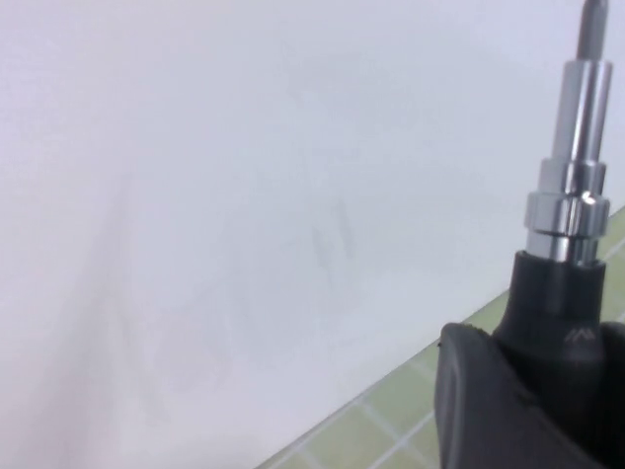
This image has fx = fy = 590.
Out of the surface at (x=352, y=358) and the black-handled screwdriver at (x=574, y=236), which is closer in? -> The black-handled screwdriver at (x=574, y=236).
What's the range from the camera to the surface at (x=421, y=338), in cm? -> 44.0 centimeters.
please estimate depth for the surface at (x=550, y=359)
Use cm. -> 10.4 centimeters.
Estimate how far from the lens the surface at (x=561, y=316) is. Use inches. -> 4.1 inches.
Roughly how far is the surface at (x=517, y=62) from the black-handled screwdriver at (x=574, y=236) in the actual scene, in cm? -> 32.6 centimeters.
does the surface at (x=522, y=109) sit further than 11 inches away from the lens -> Yes.
